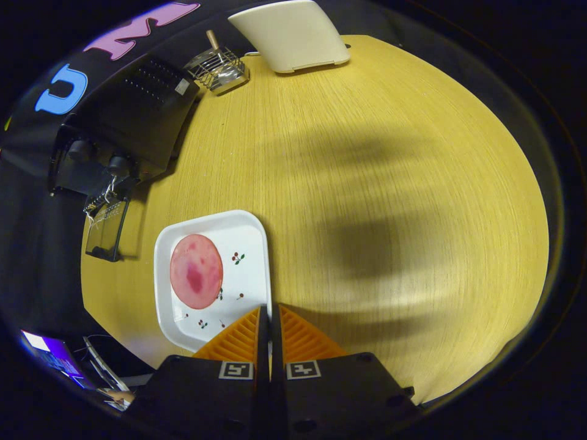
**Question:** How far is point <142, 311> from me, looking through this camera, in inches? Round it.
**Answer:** 9

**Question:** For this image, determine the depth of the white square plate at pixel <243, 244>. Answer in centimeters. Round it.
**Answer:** 18

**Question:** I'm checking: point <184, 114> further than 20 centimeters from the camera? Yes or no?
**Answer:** yes

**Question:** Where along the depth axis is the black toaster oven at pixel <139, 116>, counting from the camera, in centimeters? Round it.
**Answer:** 18

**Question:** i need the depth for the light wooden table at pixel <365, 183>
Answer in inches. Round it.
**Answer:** 6

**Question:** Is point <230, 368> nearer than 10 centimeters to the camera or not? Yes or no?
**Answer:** yes

